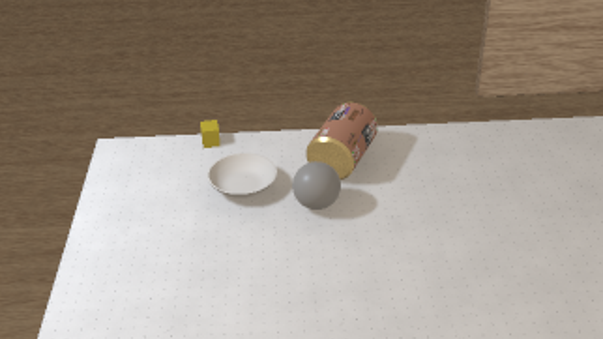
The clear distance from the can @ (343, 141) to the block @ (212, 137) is 154mm.
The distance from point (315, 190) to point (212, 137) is 239mm.
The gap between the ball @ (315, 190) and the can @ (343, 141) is 24mm.
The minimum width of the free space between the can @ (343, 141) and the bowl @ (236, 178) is 47mm.
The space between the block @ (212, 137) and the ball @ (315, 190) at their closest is 178mm.
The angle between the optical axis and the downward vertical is 54°.
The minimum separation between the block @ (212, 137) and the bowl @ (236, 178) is 62mm.
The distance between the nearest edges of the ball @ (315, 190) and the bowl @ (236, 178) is 32mm.
